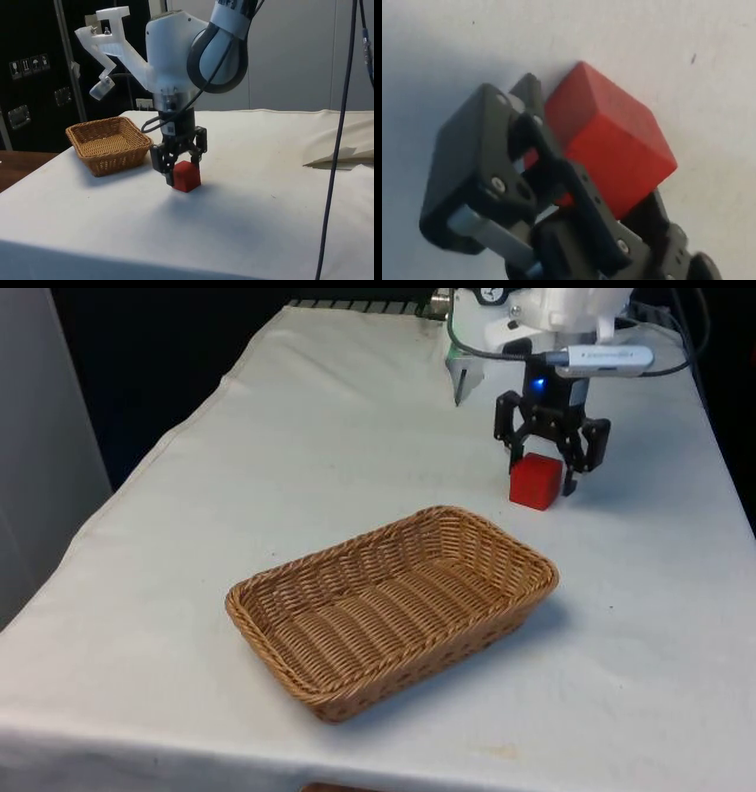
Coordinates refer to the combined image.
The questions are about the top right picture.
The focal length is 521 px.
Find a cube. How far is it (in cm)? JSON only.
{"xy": [608, 141], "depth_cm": 22.2}
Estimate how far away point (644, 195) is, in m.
0.243
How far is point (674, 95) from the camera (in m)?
0.268
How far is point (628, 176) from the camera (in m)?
0.235
